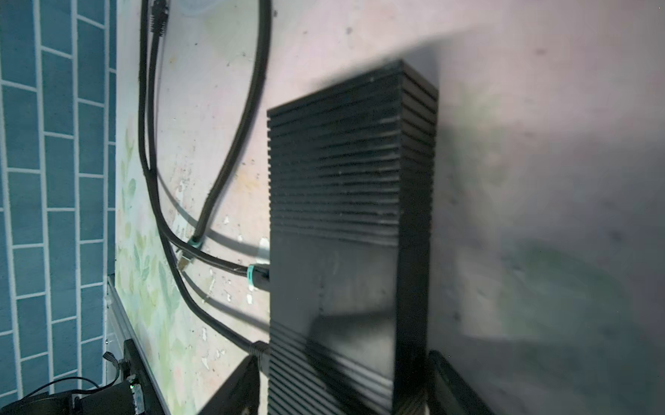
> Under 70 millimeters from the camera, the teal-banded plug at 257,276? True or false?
false
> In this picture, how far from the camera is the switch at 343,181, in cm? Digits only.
8.8
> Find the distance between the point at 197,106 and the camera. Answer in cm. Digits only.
23.0
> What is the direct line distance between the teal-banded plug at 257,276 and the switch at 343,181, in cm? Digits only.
9.1
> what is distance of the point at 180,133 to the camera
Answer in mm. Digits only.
259
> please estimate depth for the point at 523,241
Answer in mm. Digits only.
75
